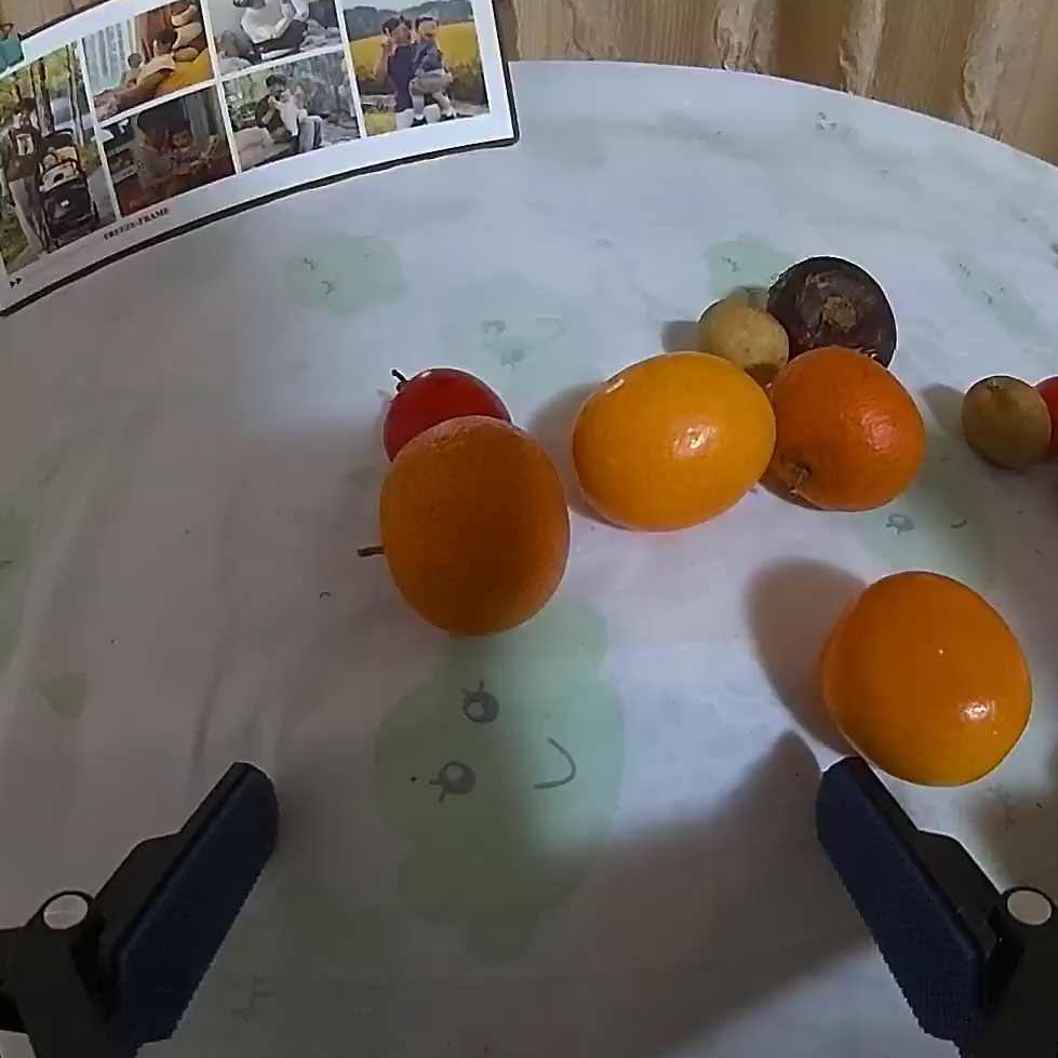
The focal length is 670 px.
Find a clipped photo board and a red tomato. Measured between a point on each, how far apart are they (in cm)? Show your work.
Clipped photo board: pixel (262, 72), depth: about 23.4 cm
Red tomato: pixel (442, 394), depth: about 14.0 cm
Gap in the image plane: about 24.0 cm
Depth gap = 23.4 - 14.0 = 9.4 cm
Total distance = sqrt(gap in the image plane^2 + depth gap^2) = sqrt(24.0^2 + 9.4^2) = 25.8 cm
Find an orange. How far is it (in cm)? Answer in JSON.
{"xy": [922, 673], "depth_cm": 9.6}
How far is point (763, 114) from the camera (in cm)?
34.7
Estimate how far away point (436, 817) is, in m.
0.112
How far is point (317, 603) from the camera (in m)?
0.138
